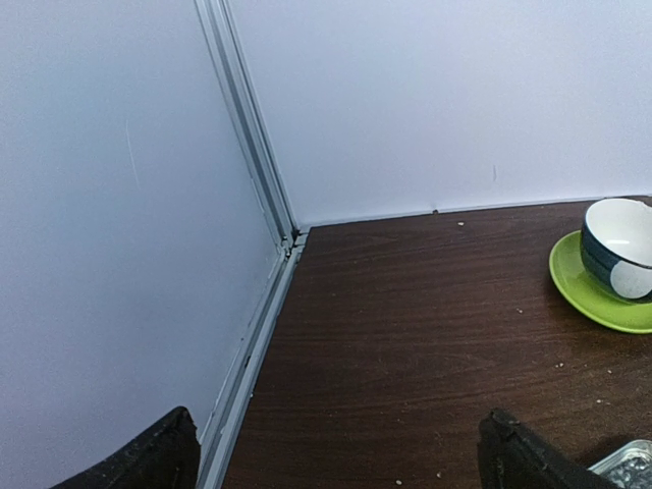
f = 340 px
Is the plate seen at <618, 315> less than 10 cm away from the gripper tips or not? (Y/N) N
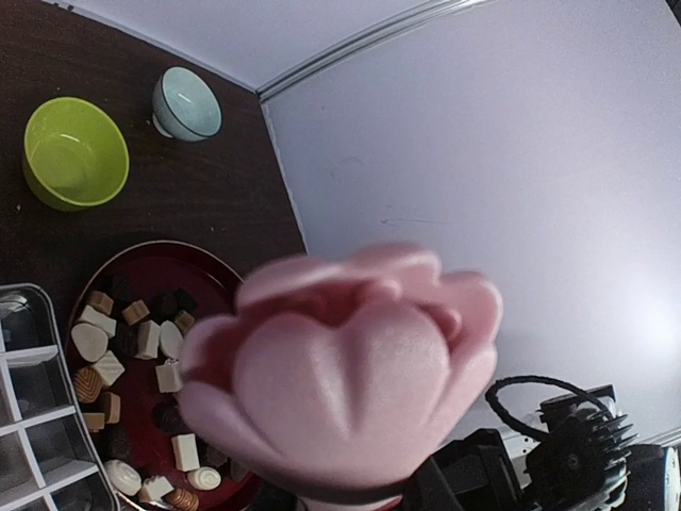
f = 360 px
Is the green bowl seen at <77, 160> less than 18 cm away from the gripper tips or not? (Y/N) N
